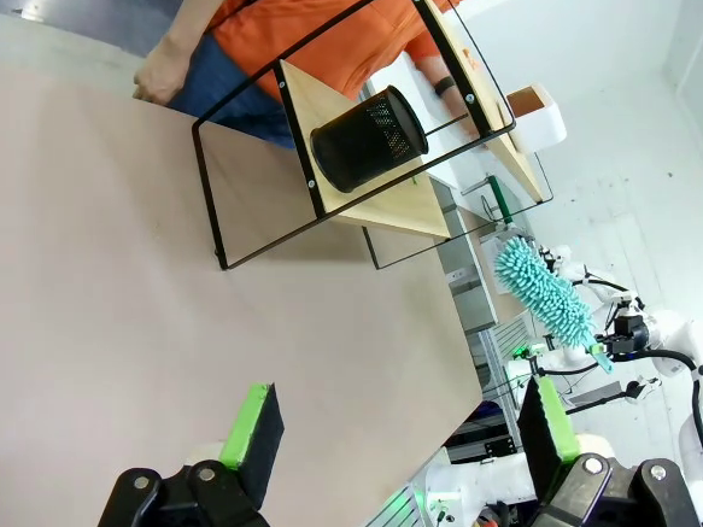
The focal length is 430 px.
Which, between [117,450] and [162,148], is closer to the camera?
[117,450]

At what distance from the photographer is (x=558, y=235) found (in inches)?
112.87

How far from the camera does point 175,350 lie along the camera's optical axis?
0.43 metres

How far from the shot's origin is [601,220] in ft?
8.99

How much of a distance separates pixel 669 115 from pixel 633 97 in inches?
12.74

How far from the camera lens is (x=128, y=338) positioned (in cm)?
38.9

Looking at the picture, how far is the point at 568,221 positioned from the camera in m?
2.85

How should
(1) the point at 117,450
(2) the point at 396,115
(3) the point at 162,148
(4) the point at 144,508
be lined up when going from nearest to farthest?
1. (4) the point at 144,508
2. (1) the point at 117,450
3. (2) the point at 396,115
4. (3) the point at 162,148

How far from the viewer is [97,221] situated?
1.333ft

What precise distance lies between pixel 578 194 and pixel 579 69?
2.992 ft

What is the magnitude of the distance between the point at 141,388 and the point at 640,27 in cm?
338.5

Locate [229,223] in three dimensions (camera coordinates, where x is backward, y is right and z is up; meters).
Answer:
(-0.604, -0.174, 0.058)

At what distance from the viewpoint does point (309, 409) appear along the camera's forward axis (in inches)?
22.94

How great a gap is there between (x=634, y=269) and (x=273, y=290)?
284.8 centimetres

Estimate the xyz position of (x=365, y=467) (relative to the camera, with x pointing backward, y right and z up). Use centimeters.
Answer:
(-63.4, 2.3, -32.1)

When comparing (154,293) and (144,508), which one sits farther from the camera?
(154,293)

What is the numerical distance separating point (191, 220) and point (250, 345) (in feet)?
0.59

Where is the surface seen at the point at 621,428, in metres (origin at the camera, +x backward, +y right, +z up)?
(-2.210, 1.685, -1.006)

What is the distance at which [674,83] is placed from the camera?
101.39 inches

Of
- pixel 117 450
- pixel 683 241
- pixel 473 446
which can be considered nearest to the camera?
pixel 117 450

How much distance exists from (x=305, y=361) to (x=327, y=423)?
0.322 feet

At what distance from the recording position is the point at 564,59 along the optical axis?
246.5 centimetres

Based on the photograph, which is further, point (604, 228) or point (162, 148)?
point (604, 228)
